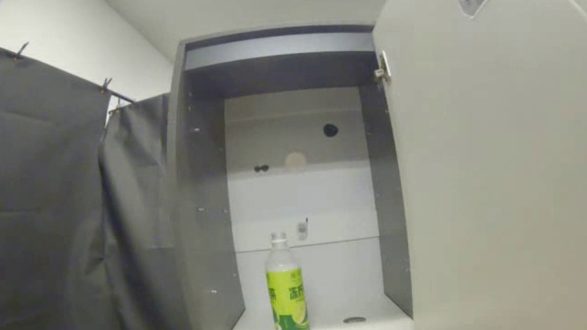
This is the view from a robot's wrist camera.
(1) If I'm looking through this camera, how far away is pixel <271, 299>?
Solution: 46.7 centimetres
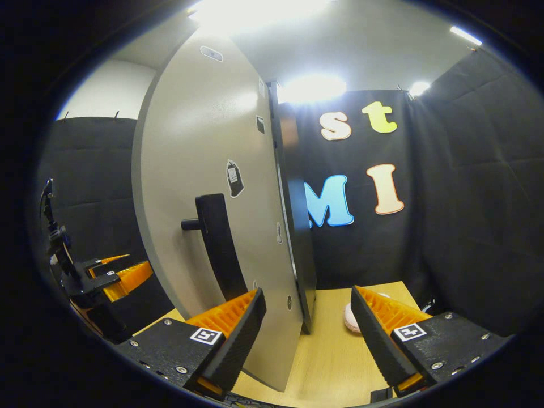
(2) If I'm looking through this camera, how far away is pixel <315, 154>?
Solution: 100.7 centimetres
